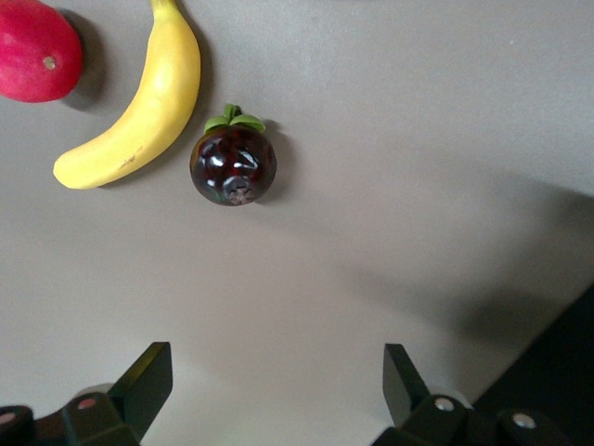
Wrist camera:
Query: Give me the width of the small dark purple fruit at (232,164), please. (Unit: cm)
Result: 5.9 cm
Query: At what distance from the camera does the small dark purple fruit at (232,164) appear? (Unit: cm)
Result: 23.8 cm
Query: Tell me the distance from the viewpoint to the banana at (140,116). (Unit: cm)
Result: 26.1 cm
